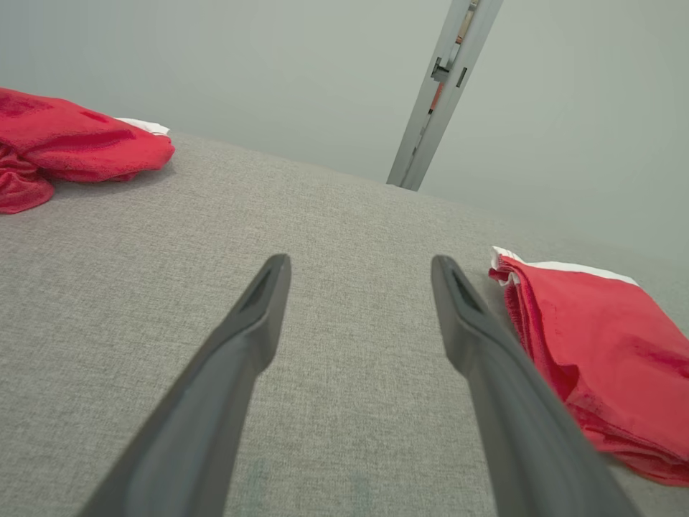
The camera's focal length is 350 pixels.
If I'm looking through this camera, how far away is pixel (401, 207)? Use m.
0.389 m
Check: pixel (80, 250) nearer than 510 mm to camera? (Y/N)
Y
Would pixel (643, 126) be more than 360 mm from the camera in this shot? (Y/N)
Y
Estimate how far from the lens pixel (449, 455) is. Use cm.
18.5 cm
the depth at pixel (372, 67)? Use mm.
612 mm
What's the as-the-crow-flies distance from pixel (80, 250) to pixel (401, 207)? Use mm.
291 mm
